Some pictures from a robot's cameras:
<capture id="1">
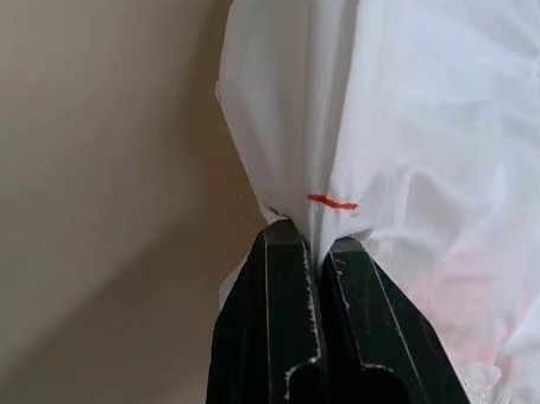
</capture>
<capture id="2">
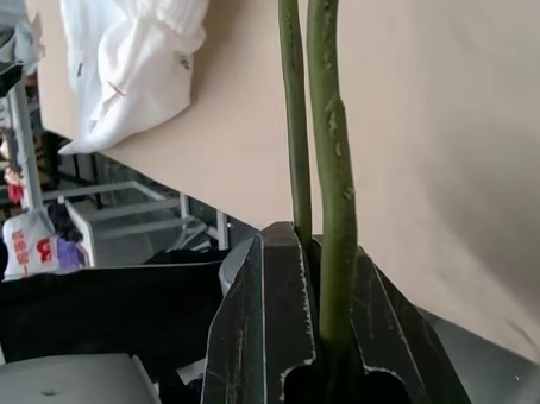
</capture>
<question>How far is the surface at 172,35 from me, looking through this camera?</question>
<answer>9.0 inches</answer>
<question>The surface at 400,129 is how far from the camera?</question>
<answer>5.7 inches</answer>
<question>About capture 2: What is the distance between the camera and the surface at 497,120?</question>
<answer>4.7 inches</answer>
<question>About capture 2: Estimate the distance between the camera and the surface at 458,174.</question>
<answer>5.2 inches</answer>
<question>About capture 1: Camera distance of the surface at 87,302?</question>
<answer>4.8 inches</answer>
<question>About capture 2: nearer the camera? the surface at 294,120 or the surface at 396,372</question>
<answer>The surface at 396,372</answer>
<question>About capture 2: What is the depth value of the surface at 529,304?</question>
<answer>4.8 inches</answer>
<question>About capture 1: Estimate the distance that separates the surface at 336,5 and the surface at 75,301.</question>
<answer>3.7 inches</answer>
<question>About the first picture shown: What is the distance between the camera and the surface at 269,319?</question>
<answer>2.5 inches</answer>
